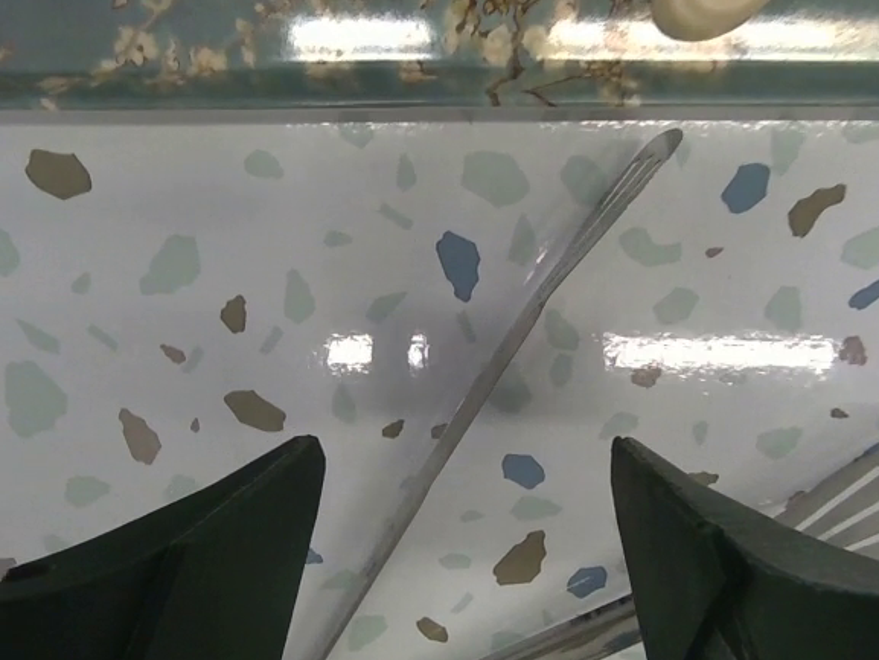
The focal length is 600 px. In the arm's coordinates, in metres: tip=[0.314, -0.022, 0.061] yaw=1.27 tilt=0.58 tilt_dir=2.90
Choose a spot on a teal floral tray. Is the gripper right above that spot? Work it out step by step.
Teal floral tray: pixel (96, 43)
Where the gripper would land: (476, 385)
Offset right in the image ≈ -0.104 m
Offset up in the image ≈ 0.101 m
Image right, in the arm's axes = (cos(yaw), sin(yaw)) = (cos(1.27), sin(1.27)) = (0.296, 0.955)
Image up, in the arm's axes = (-sin(yaw), cos(yaw)) = (-0.955, 0.296)
Move = offset right · image right + offset up · image up = -0.104 · (0.296, 0.955) + 0.101 · (-0.955, 0.296) = (-0.127, -0.069) m
New position = tip + move = (0.314, -0.022) + (-0.127, -0.069) = (0.187, -0.091) m
Distance to move = √((-0.127)² + (-0.069)²) = 0.145 m
Lined up (within 0.02 m)? 0.145 ≥ 0.02, so no
